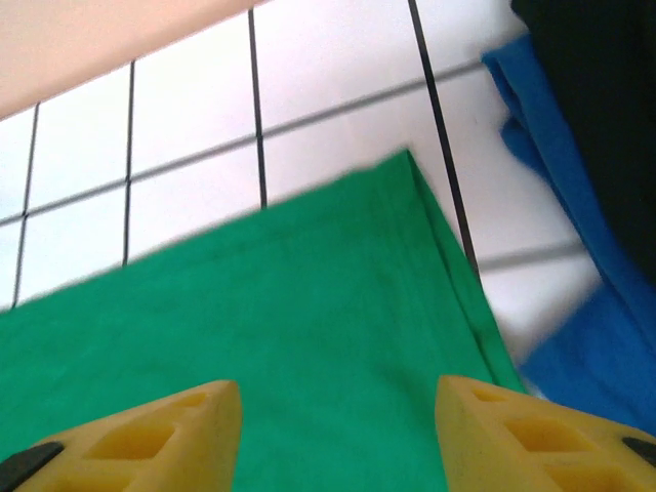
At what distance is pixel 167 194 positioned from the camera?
252 mm

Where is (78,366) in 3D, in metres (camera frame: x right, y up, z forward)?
(-0.147, -0.068, 0.237)

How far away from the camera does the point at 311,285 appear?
0.199m

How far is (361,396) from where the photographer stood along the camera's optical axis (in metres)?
0.177

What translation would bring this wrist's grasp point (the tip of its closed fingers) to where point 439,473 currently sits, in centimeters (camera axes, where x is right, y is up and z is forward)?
(4.2, -5.4, 6.7)

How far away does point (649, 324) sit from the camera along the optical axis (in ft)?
0.452

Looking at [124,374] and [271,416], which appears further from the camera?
[124,374]

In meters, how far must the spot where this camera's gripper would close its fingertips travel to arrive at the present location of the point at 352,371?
0.091

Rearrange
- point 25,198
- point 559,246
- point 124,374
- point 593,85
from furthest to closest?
1. point 25,198
2. point 124,374
3. point 559,246
4. point 593,85

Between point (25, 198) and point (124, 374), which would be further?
point (25, 198)

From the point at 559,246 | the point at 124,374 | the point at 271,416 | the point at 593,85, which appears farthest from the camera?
the point at 124,374

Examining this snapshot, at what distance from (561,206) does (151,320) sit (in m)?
0.215

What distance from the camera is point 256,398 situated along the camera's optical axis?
0.638 feet

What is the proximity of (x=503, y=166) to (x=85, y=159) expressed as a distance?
27.6 cm

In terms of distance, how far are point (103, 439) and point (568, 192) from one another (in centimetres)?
16.7

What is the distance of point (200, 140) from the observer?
25.3 centimetres

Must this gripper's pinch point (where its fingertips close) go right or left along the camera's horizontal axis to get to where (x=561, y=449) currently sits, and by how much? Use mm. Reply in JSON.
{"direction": "right", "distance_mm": 37}

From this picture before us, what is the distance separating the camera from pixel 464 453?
0.075 metres

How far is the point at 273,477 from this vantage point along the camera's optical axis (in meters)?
0.183

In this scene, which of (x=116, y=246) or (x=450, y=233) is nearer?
(x=450, y=233)

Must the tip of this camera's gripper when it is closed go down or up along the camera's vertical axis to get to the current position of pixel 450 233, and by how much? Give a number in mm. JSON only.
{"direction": "up", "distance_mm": 42}

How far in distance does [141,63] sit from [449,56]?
0.218m

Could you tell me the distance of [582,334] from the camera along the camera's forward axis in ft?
0.501

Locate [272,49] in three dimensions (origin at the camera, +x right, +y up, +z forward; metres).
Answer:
(-0.034, 0.124, 0.250)

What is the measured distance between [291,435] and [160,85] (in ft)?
0.791

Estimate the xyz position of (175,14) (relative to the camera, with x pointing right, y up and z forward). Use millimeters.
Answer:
(-102, 158, 269)

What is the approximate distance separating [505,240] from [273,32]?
19.0 cm
